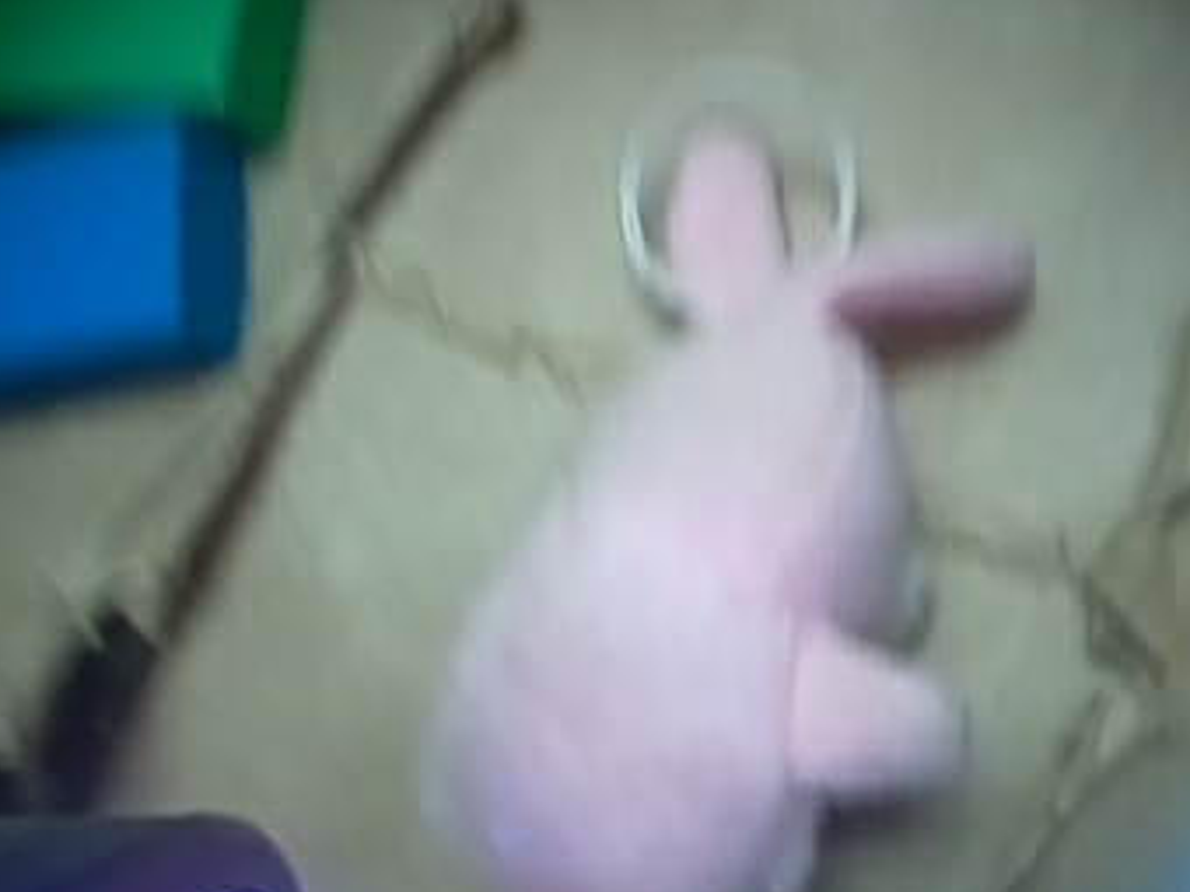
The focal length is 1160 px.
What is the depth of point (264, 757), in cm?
13.7
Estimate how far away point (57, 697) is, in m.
0.127
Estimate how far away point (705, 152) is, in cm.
14.2
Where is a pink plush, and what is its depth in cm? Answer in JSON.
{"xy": [666, 690], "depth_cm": 9.9}
